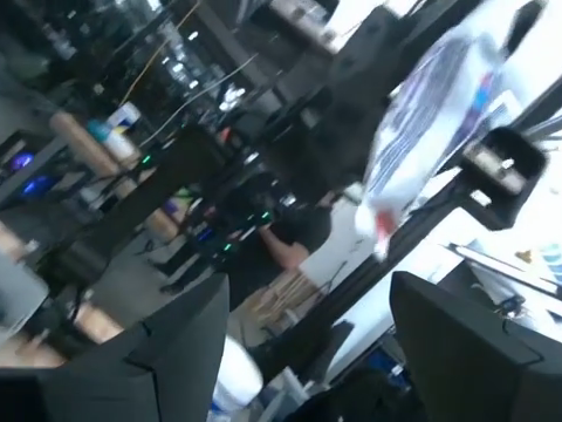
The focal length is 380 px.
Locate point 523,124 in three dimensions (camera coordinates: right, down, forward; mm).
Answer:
(411, -146, 637)

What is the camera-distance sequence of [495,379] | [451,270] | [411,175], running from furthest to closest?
[451,270] → [411,175] → [495,379]

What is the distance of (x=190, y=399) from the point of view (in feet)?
0.234

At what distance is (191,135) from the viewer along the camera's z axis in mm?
565

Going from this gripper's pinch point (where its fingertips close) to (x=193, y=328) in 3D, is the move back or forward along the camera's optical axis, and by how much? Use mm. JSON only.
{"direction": "back", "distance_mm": 37}

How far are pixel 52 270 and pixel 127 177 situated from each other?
1.602 meters

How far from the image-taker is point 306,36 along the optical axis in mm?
230

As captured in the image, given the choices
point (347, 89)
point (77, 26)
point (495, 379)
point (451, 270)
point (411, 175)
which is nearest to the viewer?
point (495, 379)

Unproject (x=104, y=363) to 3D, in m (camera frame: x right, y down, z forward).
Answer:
(-0.027, 0.023, 0.057)

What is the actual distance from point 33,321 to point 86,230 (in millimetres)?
165

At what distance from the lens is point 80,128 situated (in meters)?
2.036

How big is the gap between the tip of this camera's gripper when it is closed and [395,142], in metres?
0.053

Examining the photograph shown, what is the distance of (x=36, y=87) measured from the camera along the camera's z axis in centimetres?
376.7

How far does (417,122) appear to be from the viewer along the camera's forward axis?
12.8 cm

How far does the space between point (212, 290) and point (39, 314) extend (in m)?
0.631

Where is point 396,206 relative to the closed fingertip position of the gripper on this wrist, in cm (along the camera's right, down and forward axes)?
(2.6, -2.1, 1.0)

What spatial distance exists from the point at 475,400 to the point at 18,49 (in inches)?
188.56

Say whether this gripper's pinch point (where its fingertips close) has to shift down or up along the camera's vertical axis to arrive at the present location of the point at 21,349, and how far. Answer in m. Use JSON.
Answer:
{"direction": "down", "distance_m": 0.186}

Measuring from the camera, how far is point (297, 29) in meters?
0.228

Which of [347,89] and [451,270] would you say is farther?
[451,270]

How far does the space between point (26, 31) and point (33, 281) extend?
4254 mm

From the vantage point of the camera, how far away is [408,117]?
128 mm

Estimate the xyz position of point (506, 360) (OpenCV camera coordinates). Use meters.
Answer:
(0.036, 0.024, 0.060)

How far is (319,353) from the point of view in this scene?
3157 millimetres

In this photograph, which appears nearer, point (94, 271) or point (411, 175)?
point (411, 175)

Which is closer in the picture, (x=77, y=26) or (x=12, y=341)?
(x=12, y=341)

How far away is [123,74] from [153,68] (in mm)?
346
